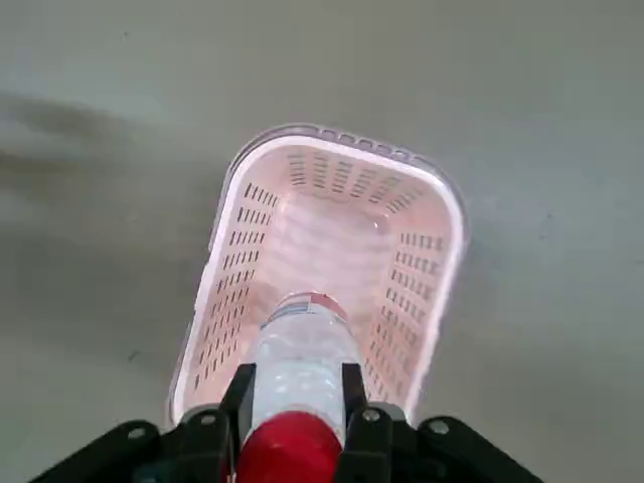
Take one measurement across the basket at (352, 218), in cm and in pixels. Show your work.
Physical size ≈ 19.7 cm
Edge pixels: (207, 264), (438, 324)
Size in pixels = sqrt((438 - 207)^2 + (324 - 264)^2) = 239 px
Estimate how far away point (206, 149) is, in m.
0.478
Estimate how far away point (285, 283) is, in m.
0.480
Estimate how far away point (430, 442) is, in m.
0.097
